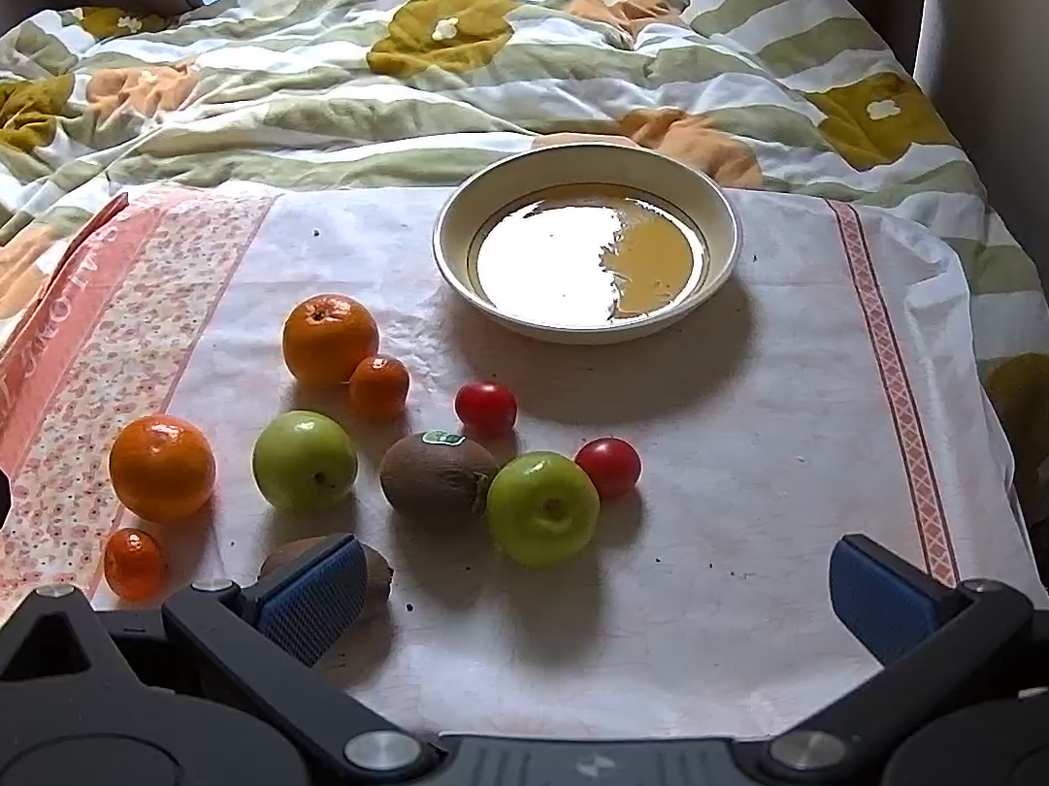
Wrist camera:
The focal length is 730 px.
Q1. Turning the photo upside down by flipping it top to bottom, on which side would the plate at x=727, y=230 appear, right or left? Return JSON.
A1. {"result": "right"}

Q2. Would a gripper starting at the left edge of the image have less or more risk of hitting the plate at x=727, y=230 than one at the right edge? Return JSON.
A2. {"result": "less"}

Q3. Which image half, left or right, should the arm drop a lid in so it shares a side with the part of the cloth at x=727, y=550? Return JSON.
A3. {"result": "right"}

